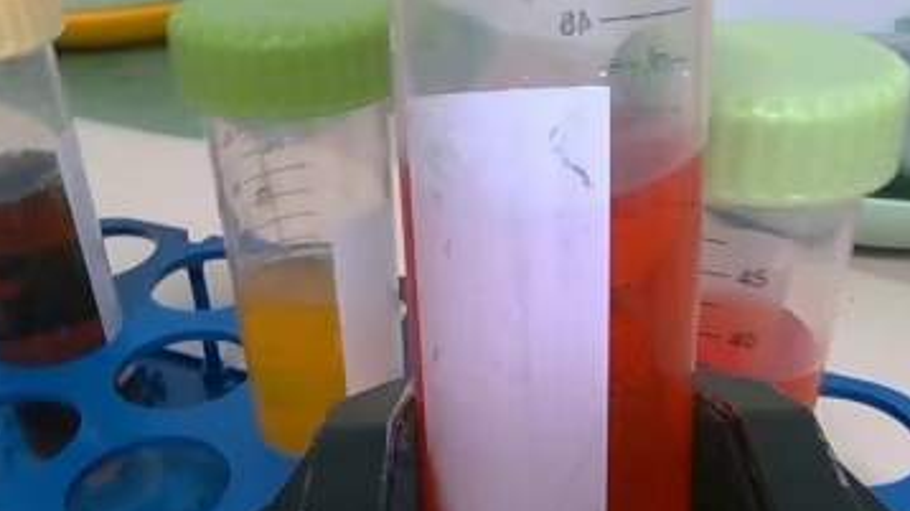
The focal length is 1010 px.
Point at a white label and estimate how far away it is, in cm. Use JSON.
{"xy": [509, 166], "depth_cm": 7.4}
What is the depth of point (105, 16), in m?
0.555
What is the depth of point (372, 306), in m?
0.163
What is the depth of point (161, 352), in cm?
21.0
